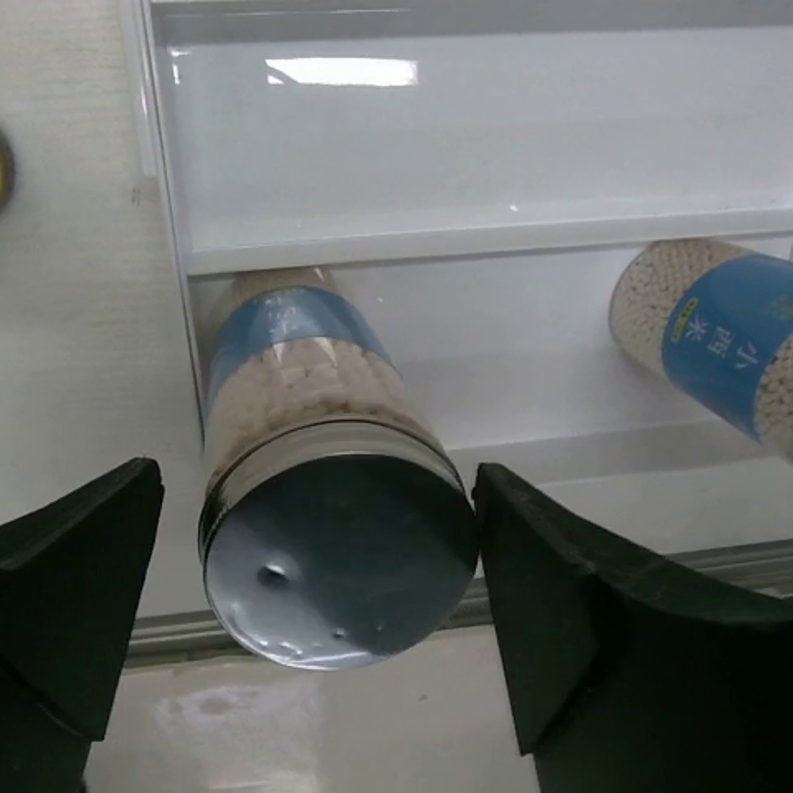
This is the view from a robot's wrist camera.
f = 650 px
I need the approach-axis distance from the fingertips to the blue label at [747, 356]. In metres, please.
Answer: Approximately 0.064 metres.
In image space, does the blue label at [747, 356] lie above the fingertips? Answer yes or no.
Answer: Yes.
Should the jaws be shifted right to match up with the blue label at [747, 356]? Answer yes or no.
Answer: yes
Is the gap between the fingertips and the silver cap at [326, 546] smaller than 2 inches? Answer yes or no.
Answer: yes
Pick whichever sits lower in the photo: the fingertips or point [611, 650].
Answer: Point [611, 650].
